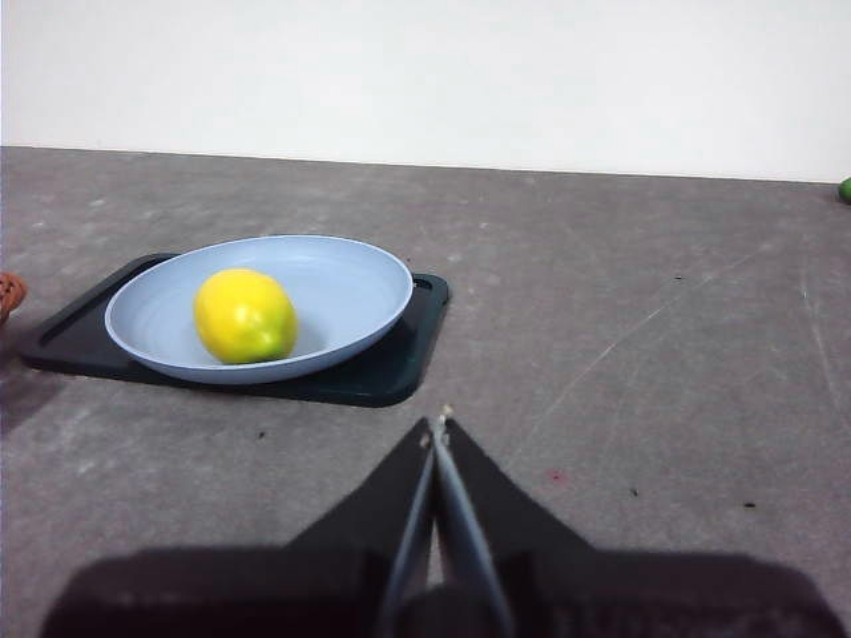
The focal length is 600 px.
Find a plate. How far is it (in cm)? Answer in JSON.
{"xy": [347, 286], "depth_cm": 45.6}
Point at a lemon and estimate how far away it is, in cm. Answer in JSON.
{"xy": [246, 322], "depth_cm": 34.3}
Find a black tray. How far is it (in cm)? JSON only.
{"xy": [72, 344], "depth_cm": 40.3}
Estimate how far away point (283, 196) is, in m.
0.684
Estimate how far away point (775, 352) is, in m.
0.399
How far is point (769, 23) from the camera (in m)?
0.647
